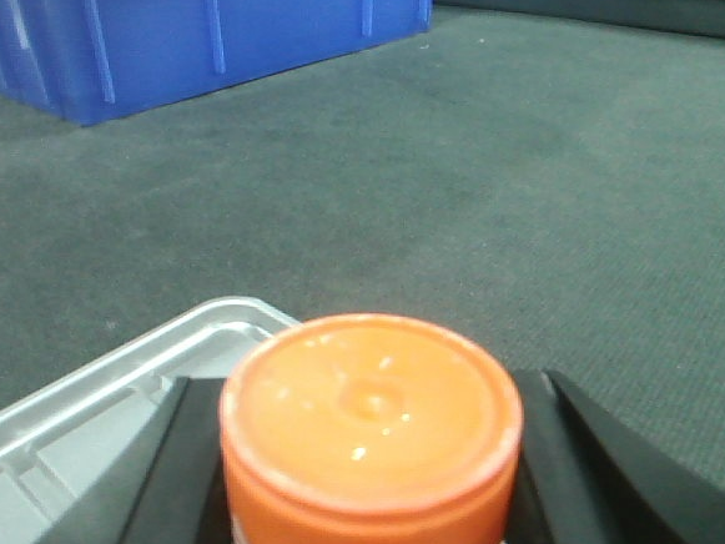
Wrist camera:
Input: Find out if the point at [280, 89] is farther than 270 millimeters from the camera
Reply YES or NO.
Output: YES.
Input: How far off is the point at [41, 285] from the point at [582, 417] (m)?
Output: Just about 0.247 meters.
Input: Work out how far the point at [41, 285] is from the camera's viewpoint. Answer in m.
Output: It's roughly 0.268 meters from the lens.
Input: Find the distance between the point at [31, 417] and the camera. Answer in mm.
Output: Estimated at 194 millimeters.
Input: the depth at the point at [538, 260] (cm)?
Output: Its depth is about 28.3 centimeters.
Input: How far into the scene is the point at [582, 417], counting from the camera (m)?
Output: Maybe 0.088 meters.
